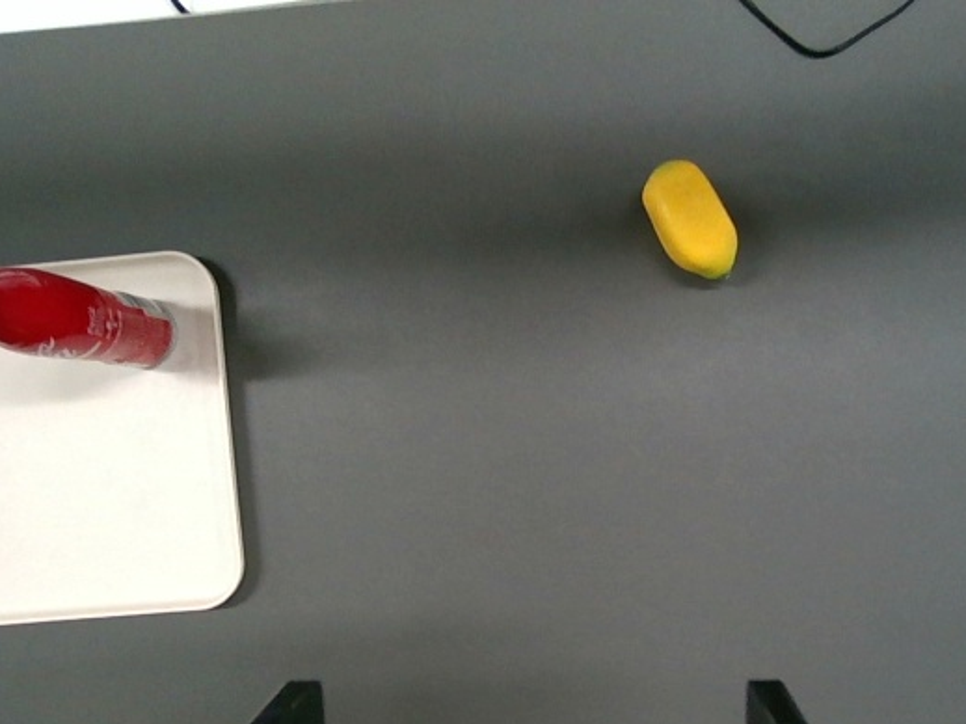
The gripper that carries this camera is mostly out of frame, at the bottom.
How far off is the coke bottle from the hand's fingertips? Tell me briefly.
About 42.0 centimeters straight-line.
